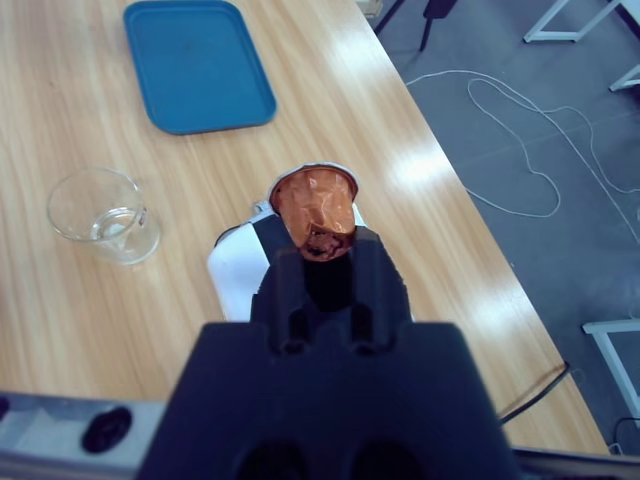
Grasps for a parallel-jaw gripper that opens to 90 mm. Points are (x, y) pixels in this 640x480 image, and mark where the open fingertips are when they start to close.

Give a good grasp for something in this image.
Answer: [[116, 222], [144, 266]]

